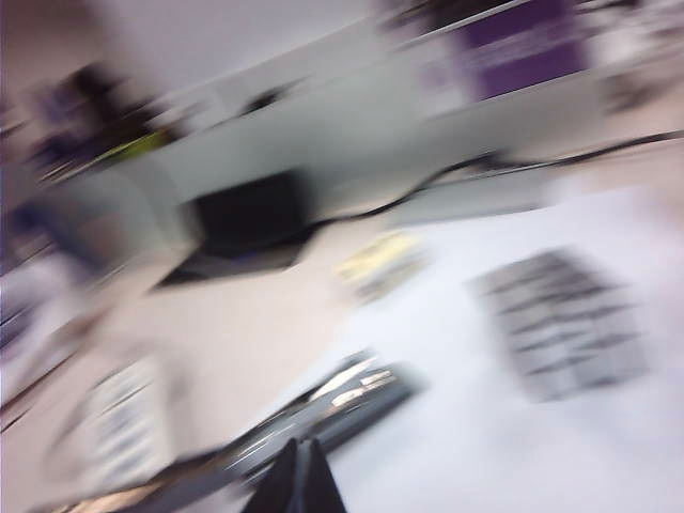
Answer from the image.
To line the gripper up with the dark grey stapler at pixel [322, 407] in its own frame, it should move 0.4 in left and 6.4 in down.
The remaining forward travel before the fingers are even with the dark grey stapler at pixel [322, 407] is 5.9 in.
